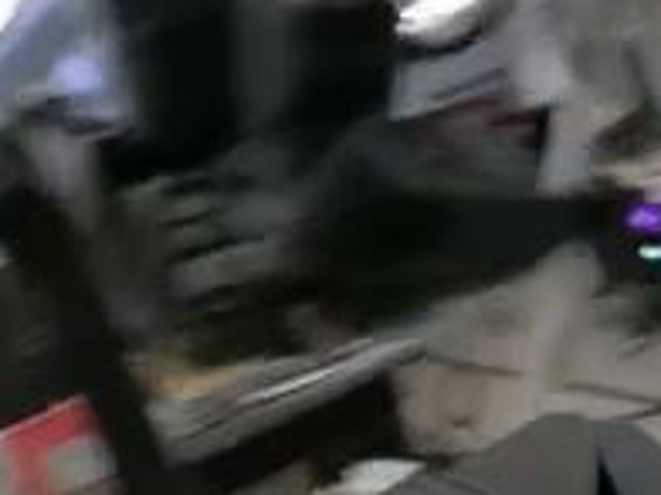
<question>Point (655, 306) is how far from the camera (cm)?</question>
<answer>517.6 centimetres.</answer>
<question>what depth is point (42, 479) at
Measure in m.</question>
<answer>1.163 metres.</answer>
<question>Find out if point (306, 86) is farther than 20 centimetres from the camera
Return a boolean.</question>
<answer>True</answer>
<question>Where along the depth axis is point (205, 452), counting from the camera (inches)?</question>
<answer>44.4 inches.</answer>
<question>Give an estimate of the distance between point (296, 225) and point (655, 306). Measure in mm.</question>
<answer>5087 millimetres.</answer>
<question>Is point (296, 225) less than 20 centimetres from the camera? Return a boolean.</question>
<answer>False</answer>
